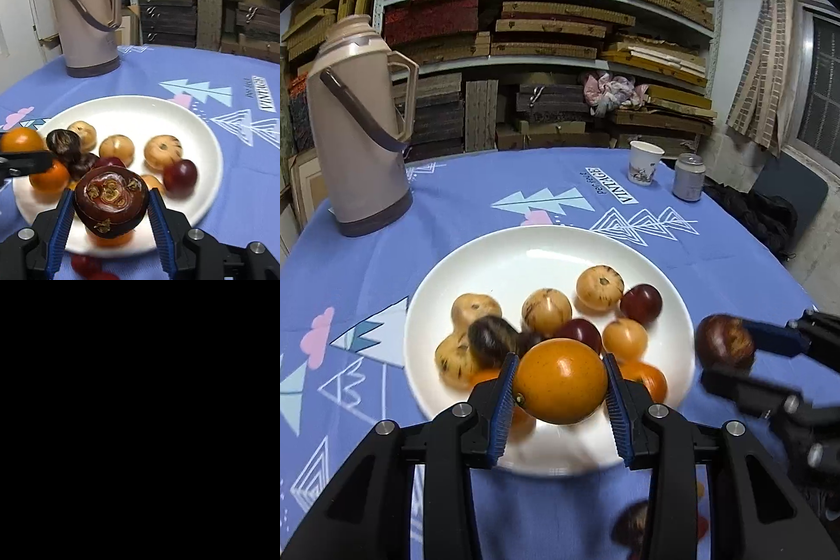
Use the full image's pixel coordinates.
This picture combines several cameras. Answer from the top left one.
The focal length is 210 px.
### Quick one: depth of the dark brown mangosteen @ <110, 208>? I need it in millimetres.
approx. 103 mm

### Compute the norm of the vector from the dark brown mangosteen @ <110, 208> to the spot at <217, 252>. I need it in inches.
approx. 2.3 in

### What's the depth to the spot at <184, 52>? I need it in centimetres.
approx. 61.1 cm

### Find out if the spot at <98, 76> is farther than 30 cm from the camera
yes

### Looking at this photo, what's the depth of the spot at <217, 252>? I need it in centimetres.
approx. 6.6 cm

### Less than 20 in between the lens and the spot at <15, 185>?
yes

